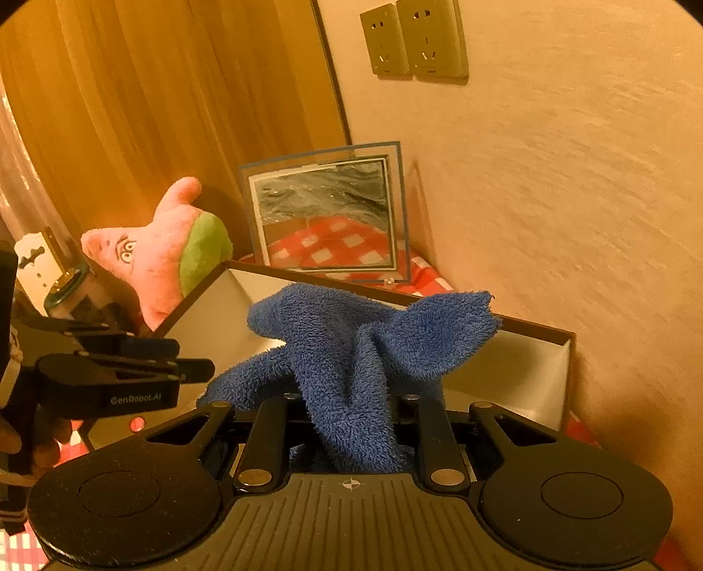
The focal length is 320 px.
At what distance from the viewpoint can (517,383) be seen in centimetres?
23.3

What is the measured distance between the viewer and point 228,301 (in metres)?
0.353

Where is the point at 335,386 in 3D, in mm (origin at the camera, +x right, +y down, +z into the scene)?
(-4, 24, 93)

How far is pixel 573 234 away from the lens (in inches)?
7.61

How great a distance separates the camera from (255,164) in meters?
0.389

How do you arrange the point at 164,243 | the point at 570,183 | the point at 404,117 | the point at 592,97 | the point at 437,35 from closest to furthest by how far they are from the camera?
the point at 592,97, the point at 570,183, the point at 437,35, the point at 404,117, the point at 164,243

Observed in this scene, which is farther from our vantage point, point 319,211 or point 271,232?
point 271,232

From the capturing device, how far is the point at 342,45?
1.180 feet

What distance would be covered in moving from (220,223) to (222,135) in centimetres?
13.9

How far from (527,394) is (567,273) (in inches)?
4.02

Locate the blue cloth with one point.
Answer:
(351,351)

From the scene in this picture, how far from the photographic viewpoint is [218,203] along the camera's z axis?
1.583 ft

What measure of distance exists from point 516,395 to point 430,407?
0.663 ft

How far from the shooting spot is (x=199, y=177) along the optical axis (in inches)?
17.47

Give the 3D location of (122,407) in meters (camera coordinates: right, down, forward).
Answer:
(-0.118, 0.054, 0.135)

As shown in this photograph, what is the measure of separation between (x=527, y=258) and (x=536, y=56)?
0.557ft

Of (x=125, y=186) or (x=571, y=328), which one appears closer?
(x=571, y=328)

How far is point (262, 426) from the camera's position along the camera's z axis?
0.250 ft
